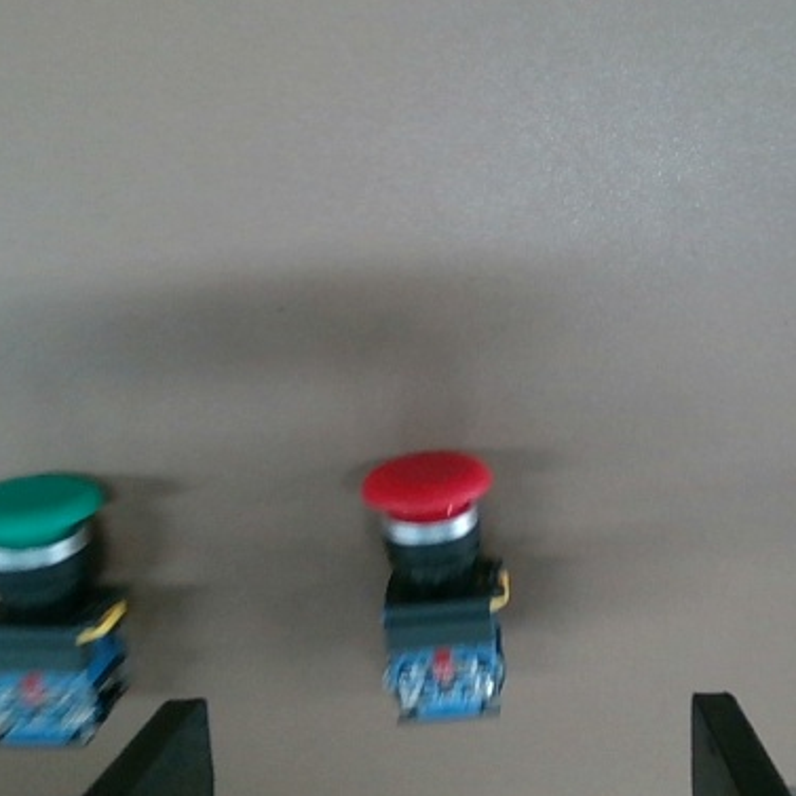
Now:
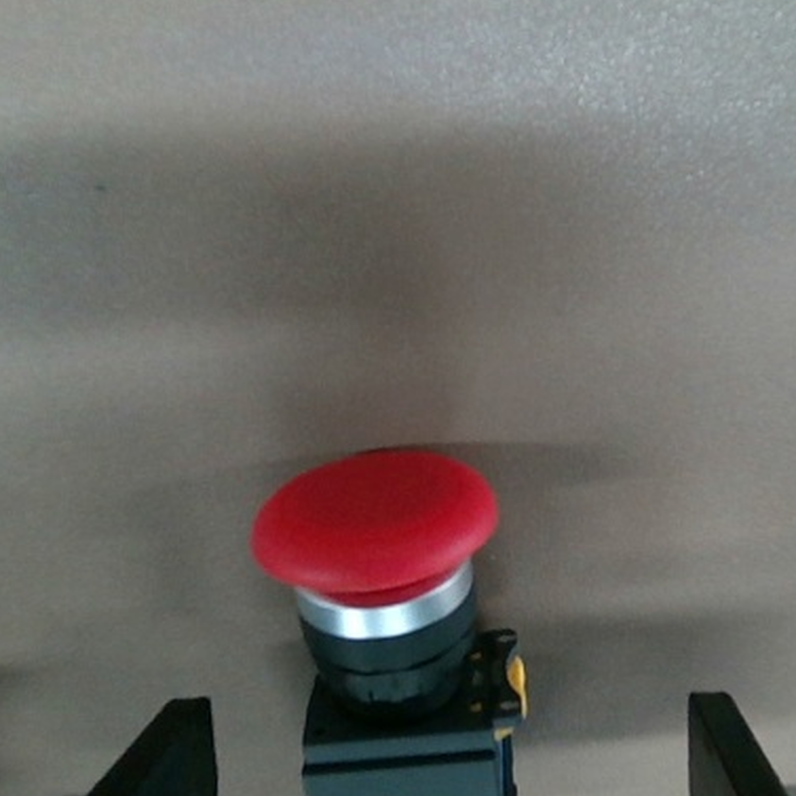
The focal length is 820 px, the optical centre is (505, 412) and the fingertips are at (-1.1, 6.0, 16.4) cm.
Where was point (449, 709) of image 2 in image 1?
[465, 589]
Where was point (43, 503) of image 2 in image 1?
[234, 484]
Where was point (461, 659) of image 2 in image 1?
[472, 563]
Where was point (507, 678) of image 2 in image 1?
[497, 580]
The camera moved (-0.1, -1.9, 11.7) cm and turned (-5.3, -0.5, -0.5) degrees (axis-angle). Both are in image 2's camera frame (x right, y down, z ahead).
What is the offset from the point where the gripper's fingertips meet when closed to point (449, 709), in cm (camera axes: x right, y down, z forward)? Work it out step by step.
Match in image 1: (465, 589)
Lens distortion: small
Without the rotation = (465, 589) rotated by (5.3, 0.5, 0.5) degrees = (472, 511)
Shift in y = 511 - 709 = -198 px
Pixels from centre = 511 - 412 = 99 px
Depth = (focal length * move down - pixels from centre * move ahead) / shift = (820 * (-1.9) - 99 * 11.7) / (-198) = (-1558 - 1158.3) / (-198) = -2716.3 / (-198) = 13.7 cm
Right of the camera = (x - centre x) * depth / focal length = (449 - 505) * 13.7 / 820 = -0.9 cm
Down from the camera = (y - centre y) * depth / focal length = (709 - 412) * 13.7 / 820 = 5.0 cm
Offset = (right, down, depth) - fingertips = (-0.9, 5.0, 13.7) - (-1.1, 6.0, 16.4) = (0.2, -1.0, -2.7) cm
Is that point where the fingertips would close? maybe
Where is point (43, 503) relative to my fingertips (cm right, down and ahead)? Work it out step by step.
Match in image 1: (234, 484)
Lens distortion: small
Without the rotation = (234, 484) rotated by (5.3, 0.5, 0.5) degrees = (243, 406)
Shift in x = 243 - 43 = 200 px
Pixels from centre = 243 - 505 = -262 px
Depth = (focal length * move right - pixels from centre * move ahead) / shift = (820 * (-0.1) - (-262) * 11.7) / 200 = (-82 - (-3065.4)) / 200 = 2983.4 / 200 = 14.9 cm
Right of the camera = (x - centre x) * depth / focal length = (43 - 505) * 14.9 / 820 = -8.4 cm
Down from the camera = (y - centre y) * depth / focal length = (503 - 412) * 14.9 / 820 = 1.7 cm
Offset = (right, down, depth) - fingertips = (-8.4, 1.7, 14.9) - (-1.1, 6.0, 16.4) = (-7.3, -4.3, -1.5) cm
Is that point where the fingertips would close? no
